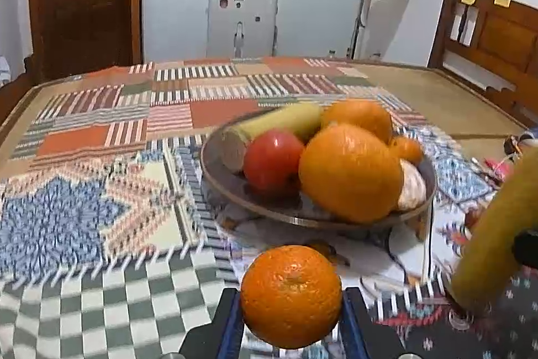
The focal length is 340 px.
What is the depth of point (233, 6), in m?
1.494
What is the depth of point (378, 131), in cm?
27.4
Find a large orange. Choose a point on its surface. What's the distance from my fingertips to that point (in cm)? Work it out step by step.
Where the fingertips would meet: pixel (293, 300), depth ≈ 13.1 cm
Large orange: pixel (291, 288), depth ≈ 10.6 cm
Forward = object depth − fingertip depth = 10.6 − 13.1 = -2.5 cm
Right of the fingertips ≈ -0.1 cm
Down from the fingertips ≈ -1.0 cm
Distance = √(forward² + right² + down²) = √((-2.5)² + (-0.1)² + (-1.0)²) = 2.7 cm
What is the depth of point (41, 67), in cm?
197.2
